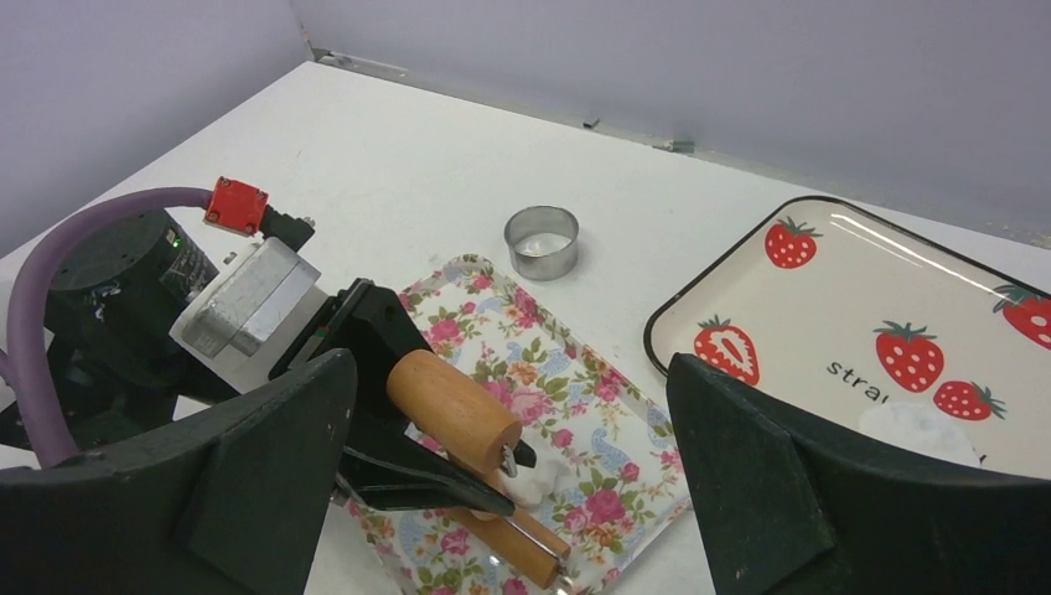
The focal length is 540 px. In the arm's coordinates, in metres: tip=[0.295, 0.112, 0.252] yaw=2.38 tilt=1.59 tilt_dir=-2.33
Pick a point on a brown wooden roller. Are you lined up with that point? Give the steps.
Brown wooden roller: pixel (452, 409)
Spot straight below the gripper: (564, 586)
Gap right in the picture ≈ -0.035 m
Gap up in the picture ≈ 0.029 m
Picture right, in the arm's axes = (cos(yaw), sin(yaw)) = (cos(2.38), sin(2.38)) = (-0.724, 0.690)
Picture up, in the arm's axes = (-sin(yaw), cos(yaw)) = (-0.690, -0.724)
Move = gap right * picture right + gap up * picture up = -0.035 * (-0.724, 0.690) + 0.029 * (-0.690, -0.724) = (0.005, -0.045) m
New position = tip + move = (0.295, 0.112) + (0.005, -0.045) = (0.300, 0.067) m
Distance to move = sqrt(0.005^2 + (-0.045)^2) = 0.045 m
Lined up (within 0.02 m)? 0.045 >= 0.02, so no
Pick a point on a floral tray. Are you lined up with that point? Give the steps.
Floral tray: pixel (545, 372)
Spot straight below the gripper: (564, 586)
Gap right in the picture ≈ -0.006 m
Gap up in the picture ≈ 0.160 m
Picture right, in the arm's axes = (cos(yaw), sin(yaw)) = (cos(2.38), sin(2.38)) = (-0.724, 0.690)
Picture up, in the arm's axes = (-sin(yaw), cos(yaw)) = (-0.690, -0.724)
Move = gap right * picture right + gap up * picture up = -0.006 * (-0.724, 0.690) + 0.160 * (-0.690, -0.724) = (-0.106, -0.120) m
New position = tip + move = (0.295, 0.112) + (-0.106, -0.120) = (0.189, -0.008) m
Distance to move = sqrt((-0.106)^2 + (-0.120)^2) = 0.160 m
Lined up (within 0.02 m)? 0.160 >= 0.02, so no
